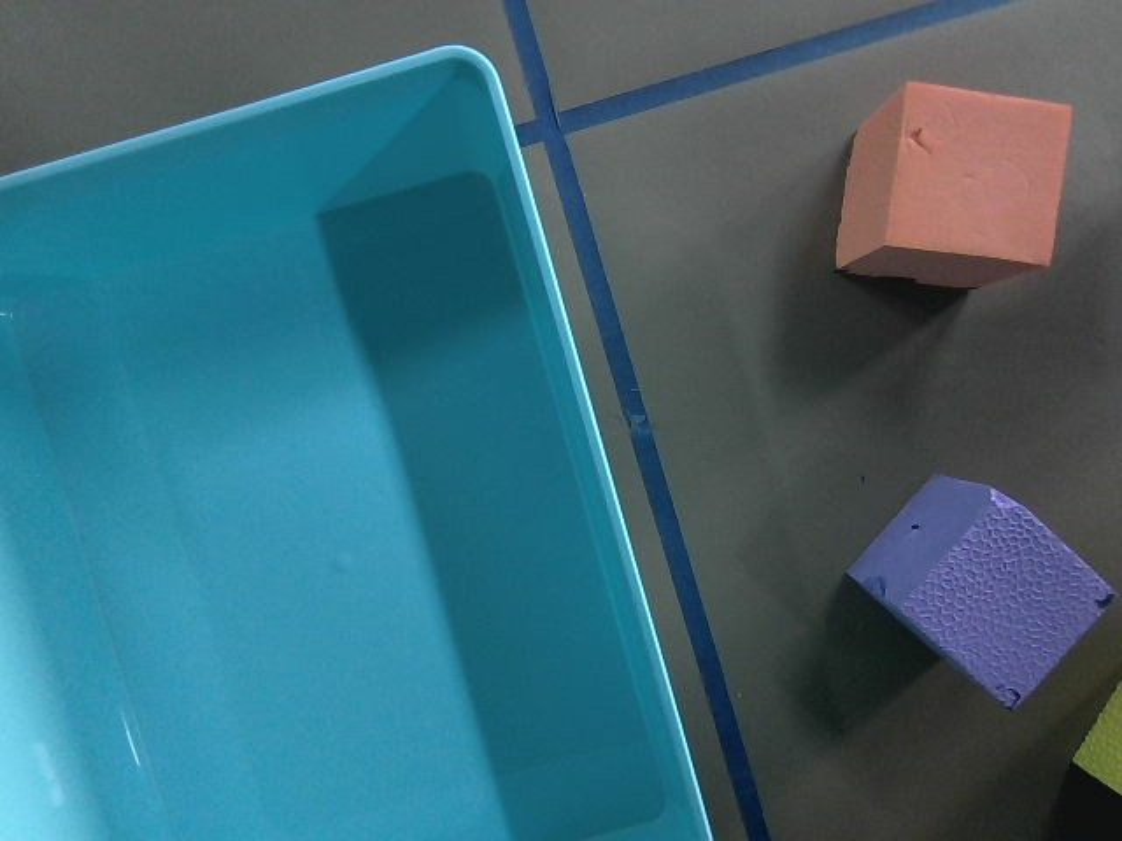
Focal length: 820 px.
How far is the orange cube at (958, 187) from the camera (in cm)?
31.3
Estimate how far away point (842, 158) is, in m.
0.358
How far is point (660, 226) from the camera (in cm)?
35.9
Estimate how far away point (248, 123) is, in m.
0.260
